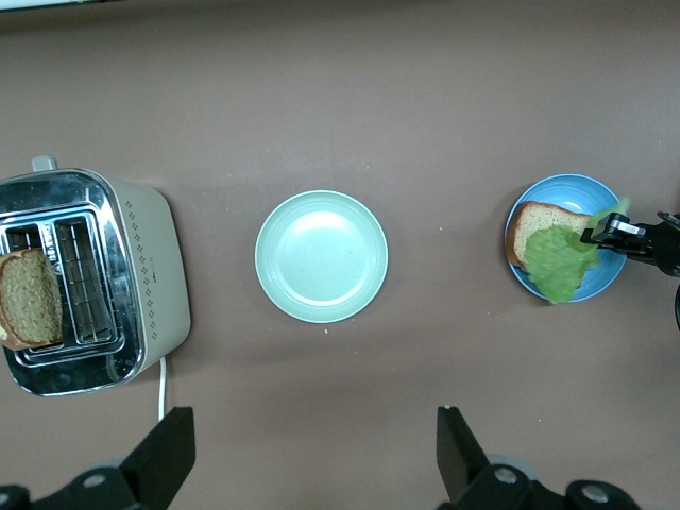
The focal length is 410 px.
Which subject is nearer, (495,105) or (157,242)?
(157,242)

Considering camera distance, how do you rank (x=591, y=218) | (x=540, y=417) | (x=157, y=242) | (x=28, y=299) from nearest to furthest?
(x=28, y=299)
(x=157, y=242)
(x=591, y=218)
(x=540, y=417)

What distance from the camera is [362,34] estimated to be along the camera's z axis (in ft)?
2.048

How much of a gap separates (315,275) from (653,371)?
1.890 ft

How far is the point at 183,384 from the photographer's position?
2.100ft

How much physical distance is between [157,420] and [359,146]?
1.742 feet

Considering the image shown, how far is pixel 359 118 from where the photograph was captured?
2.069ft

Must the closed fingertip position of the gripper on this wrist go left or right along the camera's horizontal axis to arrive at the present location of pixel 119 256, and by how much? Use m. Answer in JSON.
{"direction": "left", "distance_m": 0.236}

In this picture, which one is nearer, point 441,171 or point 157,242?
point 157,242

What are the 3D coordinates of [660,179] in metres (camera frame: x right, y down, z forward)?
(0.507, -0.129, 0.653)

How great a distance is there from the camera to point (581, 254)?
0.603m

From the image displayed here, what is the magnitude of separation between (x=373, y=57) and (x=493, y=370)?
52.5cm

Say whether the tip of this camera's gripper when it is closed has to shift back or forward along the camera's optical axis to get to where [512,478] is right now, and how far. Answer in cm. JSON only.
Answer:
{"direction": "back", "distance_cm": 6.3}

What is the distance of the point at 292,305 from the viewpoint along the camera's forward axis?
627mm

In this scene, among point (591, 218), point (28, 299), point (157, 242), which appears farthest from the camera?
point (591, 218)

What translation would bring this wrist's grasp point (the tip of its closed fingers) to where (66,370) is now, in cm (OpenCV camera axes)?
(-29.6, 6.0, 28.6)

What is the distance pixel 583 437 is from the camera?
0.670 metres

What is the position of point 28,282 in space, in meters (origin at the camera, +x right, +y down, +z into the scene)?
(-0.337, 0.024, 0.435)

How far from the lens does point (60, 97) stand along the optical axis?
2.005 feet

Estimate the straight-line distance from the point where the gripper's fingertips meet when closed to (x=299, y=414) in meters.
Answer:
0.523

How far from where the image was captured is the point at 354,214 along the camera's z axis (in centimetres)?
62.2

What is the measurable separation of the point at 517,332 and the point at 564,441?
0.201 metres

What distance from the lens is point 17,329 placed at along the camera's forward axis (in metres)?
0.416

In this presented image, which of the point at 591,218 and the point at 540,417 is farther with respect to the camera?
the point at 540,417

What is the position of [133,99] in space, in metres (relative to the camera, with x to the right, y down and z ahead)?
(-0.317, -0.242, 0.615)

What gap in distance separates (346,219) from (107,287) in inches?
13.03

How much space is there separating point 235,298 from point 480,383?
41.2cm
